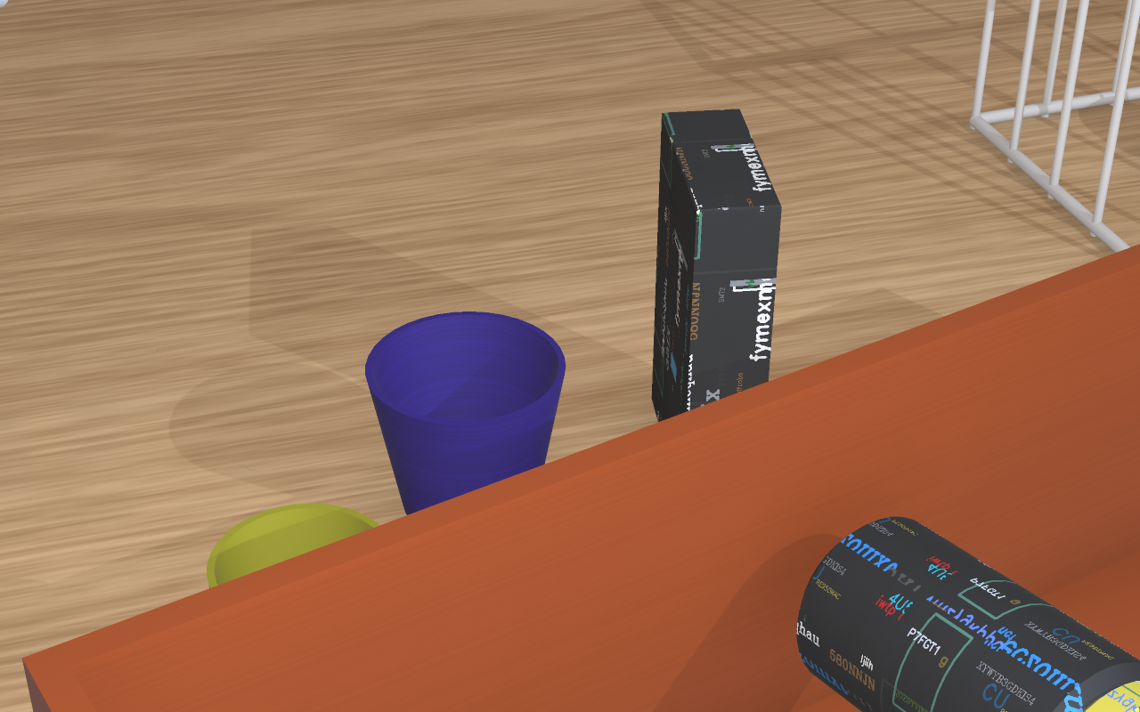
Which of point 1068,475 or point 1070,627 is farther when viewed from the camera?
point 1068,475

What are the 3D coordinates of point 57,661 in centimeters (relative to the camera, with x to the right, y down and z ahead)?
(-15.3, 9.1, 57.3)

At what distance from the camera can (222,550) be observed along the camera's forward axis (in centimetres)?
72.5

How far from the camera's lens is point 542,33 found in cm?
134.4

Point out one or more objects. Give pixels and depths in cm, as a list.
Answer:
- cup (463, 387): 91.8 cm

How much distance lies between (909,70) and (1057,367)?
0.56m

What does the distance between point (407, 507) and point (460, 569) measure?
253 mm

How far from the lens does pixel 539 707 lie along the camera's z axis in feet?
2.29

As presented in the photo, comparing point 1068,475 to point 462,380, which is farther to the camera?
point 462,380

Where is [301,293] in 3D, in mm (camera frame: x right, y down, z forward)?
(-149, -35, 1061)

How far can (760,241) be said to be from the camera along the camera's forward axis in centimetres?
82.4

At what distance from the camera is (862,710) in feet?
2.29

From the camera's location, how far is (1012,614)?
654 mm

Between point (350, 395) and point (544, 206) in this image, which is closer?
point (350, 395)

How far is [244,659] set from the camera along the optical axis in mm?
608

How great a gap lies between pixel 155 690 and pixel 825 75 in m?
0.81

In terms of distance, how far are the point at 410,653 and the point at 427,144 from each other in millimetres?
606

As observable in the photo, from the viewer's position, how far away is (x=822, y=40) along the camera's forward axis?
52.63 inches
